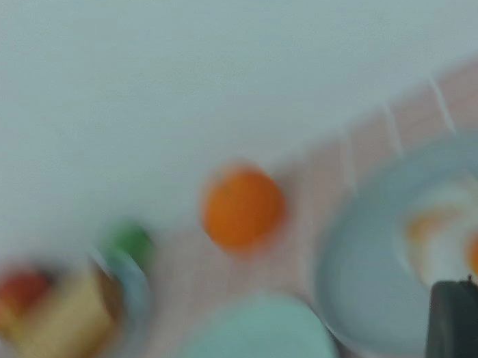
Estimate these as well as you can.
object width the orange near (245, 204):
7.4 cm
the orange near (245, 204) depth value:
52.5 cm
